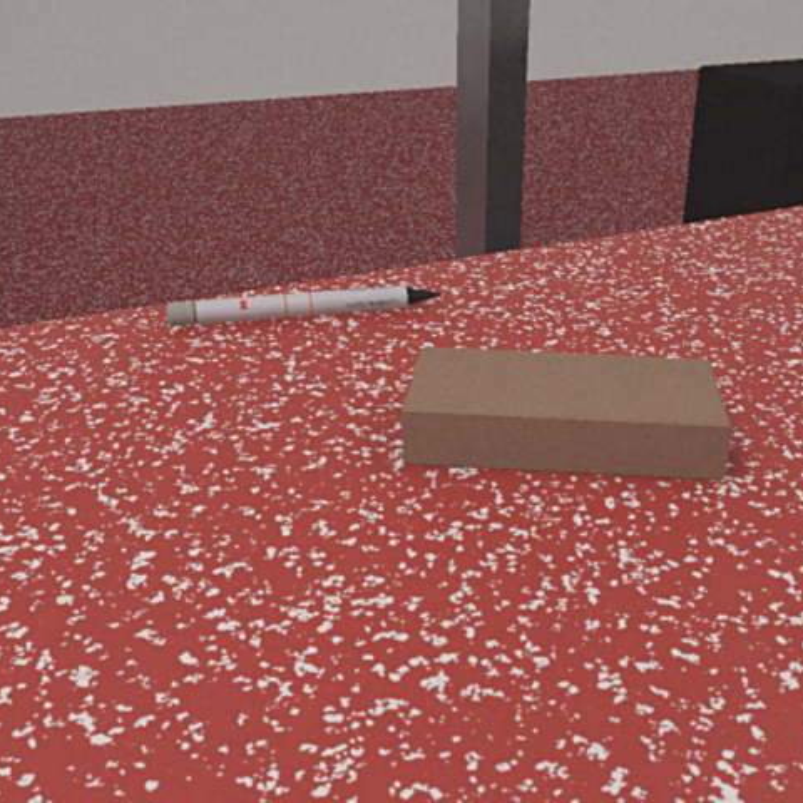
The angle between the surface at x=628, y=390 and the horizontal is 0 degrees.
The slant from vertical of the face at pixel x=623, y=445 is 0 degrees.
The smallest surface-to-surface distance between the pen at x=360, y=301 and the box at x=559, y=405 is 3.1 inches.
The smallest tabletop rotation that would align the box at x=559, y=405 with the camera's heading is 82 degrees.
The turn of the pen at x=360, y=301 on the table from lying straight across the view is 12 degrees.
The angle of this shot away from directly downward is 64 degrees.
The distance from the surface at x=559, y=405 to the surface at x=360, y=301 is 5.3 inches.
